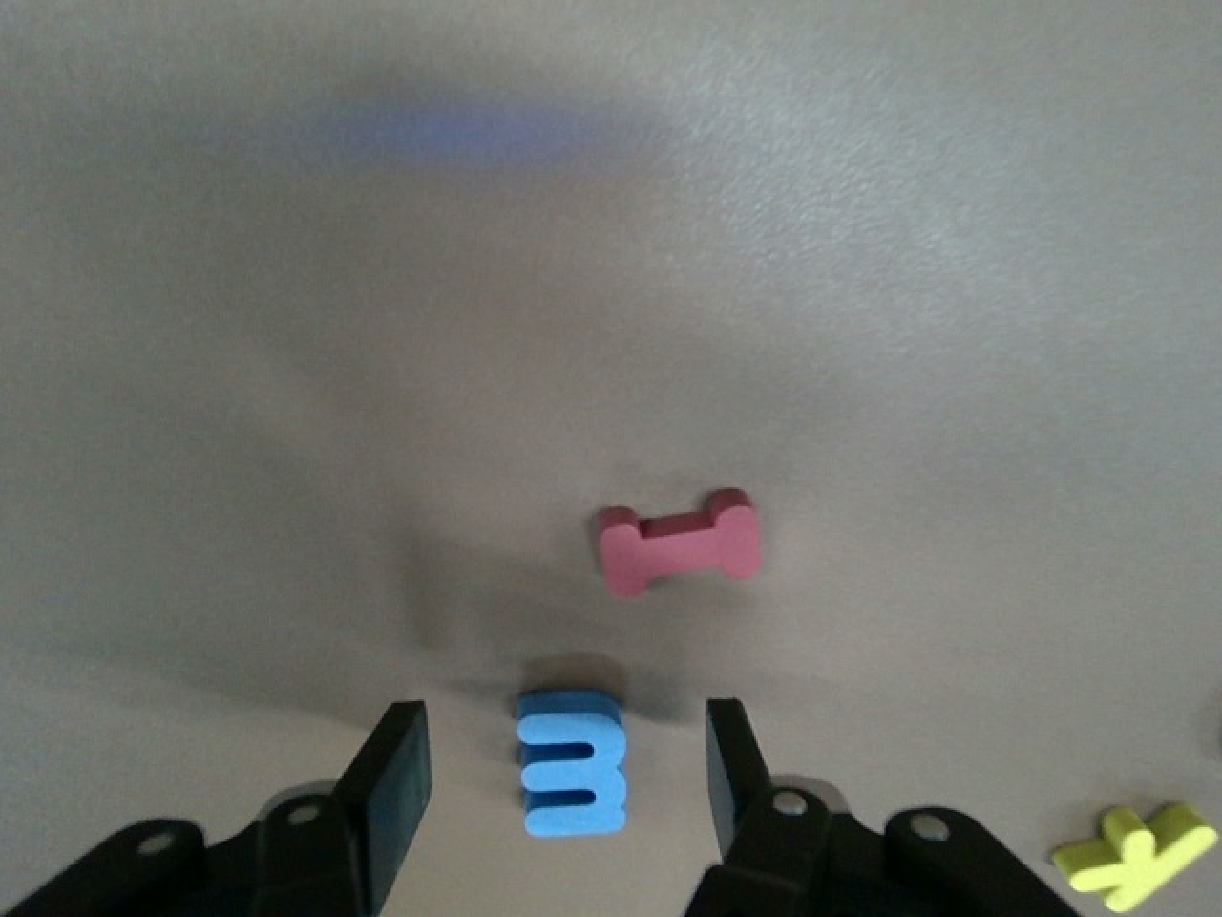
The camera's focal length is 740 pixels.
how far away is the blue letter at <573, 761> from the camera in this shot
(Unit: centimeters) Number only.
16.6
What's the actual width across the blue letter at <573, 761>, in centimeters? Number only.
2.3
